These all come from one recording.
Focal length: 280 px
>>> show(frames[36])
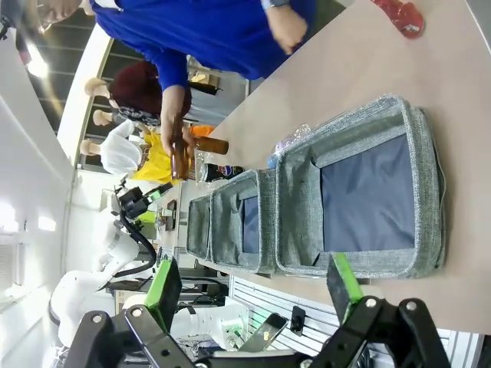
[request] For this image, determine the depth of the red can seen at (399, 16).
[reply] 307 mm.
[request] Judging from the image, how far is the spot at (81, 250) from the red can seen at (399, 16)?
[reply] 6368 mm.
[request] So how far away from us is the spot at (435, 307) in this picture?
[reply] 274 mm.
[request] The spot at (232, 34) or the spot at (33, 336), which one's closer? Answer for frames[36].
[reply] The spot at (232, 34).
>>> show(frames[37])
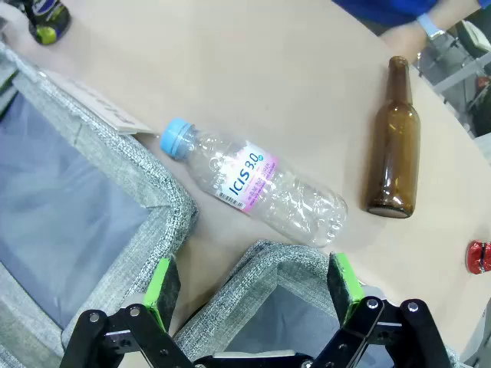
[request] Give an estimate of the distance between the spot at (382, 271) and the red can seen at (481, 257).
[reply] 170 mm.
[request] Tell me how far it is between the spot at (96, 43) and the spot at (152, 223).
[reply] 221 mm.
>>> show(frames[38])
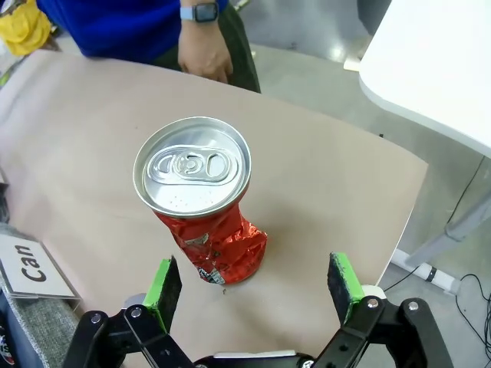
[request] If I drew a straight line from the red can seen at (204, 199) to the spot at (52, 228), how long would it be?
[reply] 292 mm.
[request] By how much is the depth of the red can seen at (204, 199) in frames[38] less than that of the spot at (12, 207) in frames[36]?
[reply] 2301 mm.
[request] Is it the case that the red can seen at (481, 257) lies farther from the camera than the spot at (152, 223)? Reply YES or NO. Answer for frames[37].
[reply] YES.
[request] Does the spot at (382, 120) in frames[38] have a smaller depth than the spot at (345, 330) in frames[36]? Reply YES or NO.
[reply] NO.
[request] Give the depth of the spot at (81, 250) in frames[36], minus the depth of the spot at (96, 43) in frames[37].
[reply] 4929 mm.
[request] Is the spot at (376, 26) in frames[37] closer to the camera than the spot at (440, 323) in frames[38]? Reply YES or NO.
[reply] YES.
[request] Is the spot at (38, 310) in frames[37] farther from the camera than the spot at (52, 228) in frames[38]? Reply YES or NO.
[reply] NO.
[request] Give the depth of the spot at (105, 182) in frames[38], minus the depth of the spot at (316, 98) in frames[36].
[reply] -277 mm.
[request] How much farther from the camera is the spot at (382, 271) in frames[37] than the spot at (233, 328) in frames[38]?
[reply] 84 mm.
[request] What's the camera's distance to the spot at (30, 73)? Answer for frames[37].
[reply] 155 mm.
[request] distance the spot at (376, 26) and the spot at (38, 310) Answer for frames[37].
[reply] 568 mm.
